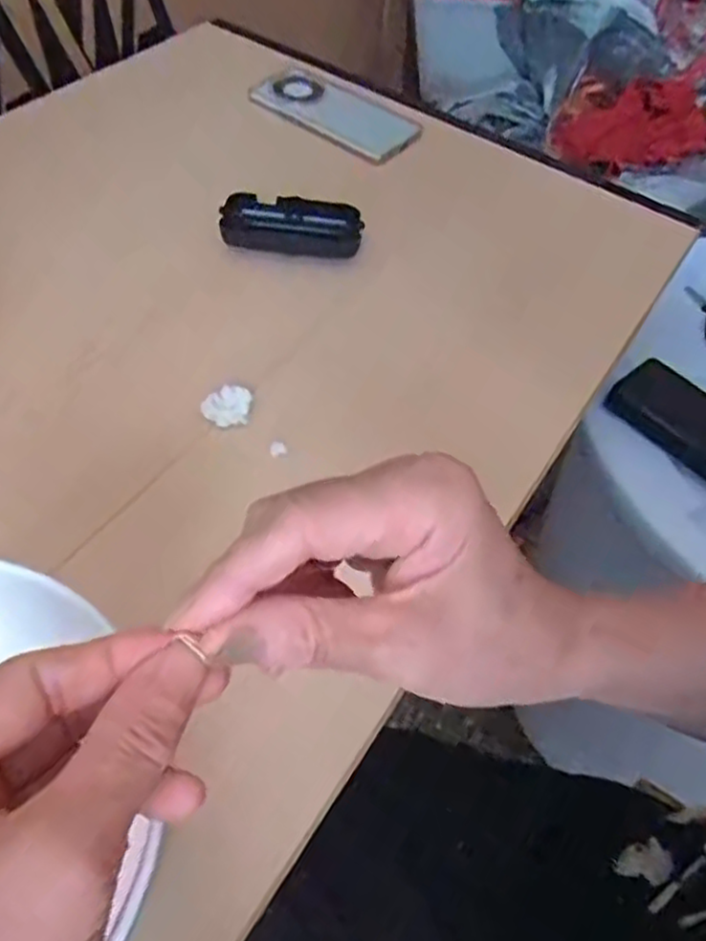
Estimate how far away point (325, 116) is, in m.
0.70
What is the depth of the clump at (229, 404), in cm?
47.0
